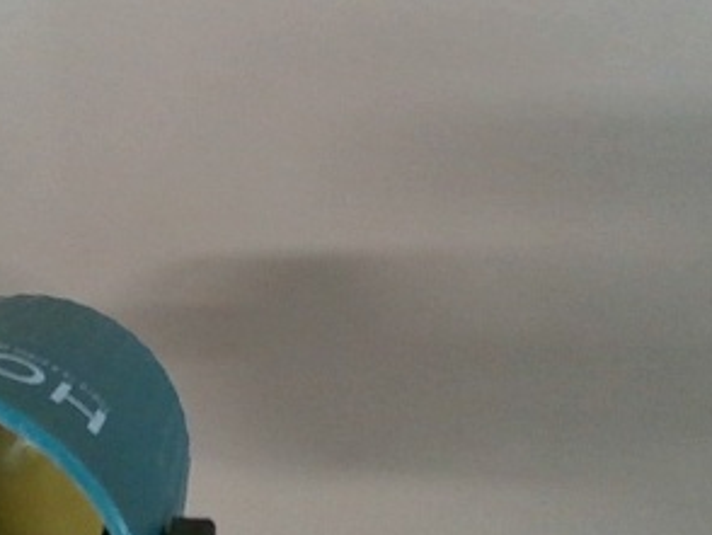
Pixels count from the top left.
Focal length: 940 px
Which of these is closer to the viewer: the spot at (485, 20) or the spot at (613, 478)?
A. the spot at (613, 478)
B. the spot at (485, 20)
B. the spot at (485, 20)
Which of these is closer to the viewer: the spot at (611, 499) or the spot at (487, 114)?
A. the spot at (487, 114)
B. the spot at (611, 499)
A. the spot at (487, 114)
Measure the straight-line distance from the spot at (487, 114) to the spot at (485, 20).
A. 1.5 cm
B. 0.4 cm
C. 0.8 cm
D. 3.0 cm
D. 3.0 cm
